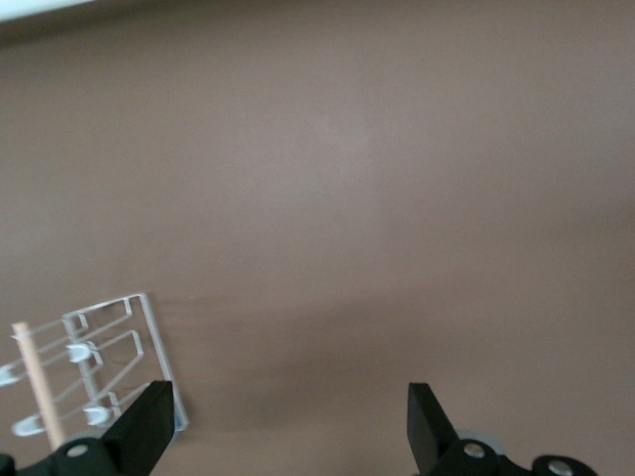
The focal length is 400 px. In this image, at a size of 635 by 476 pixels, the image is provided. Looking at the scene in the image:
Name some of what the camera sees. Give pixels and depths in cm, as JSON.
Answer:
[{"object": "rack", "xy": [90, 370], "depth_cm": 62.2}]

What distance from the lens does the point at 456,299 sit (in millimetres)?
600

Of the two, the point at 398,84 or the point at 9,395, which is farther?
the point at 9,395

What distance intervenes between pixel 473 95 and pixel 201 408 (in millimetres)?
636

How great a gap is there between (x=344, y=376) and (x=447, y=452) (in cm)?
52.6

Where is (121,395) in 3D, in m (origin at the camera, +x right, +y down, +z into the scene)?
(-0.314, 0.252, 0.628)

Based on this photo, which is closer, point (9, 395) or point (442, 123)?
point (442, 123)

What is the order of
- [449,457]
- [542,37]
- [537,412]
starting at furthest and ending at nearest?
[537,412], [542,37], [449,457]

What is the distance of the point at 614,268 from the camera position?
58.8 cm

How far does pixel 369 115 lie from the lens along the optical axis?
0.586 metres

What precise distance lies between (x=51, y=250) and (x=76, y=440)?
57.0cm

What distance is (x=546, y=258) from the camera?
591 millimetres

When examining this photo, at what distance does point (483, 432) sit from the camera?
611 millimetres

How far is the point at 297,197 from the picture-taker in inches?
23.57

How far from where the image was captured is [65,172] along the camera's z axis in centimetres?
60.9

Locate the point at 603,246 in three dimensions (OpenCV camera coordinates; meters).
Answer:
(0.427, 0.012, 0.586)

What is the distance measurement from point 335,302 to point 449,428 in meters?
0.495

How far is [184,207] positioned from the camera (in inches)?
23.85
